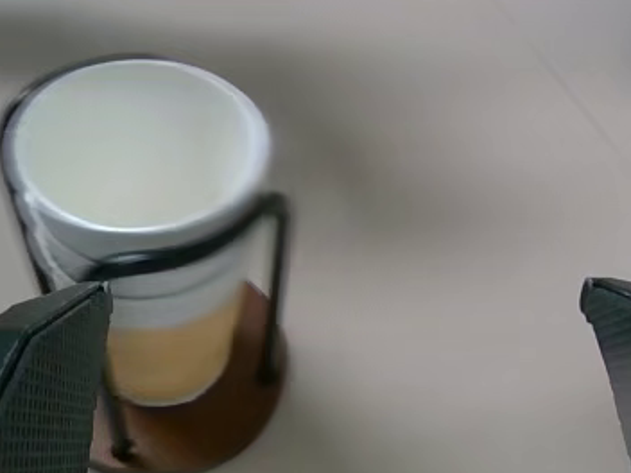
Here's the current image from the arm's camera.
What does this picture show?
A white cylindrical container with an orange-tan lower part sits in a dark wire holder with a brown base on a pale surface, with gripper fingers at the edges of the view.
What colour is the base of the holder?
Reddish brown
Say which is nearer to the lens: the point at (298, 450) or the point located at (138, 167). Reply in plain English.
That's the point located at (138, 167).
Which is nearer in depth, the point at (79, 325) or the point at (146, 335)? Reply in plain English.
The point at (79, 325) sits closer.
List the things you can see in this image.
A cylindrical container, a wire holder with a round base, a pale surface and two gripper fingers.
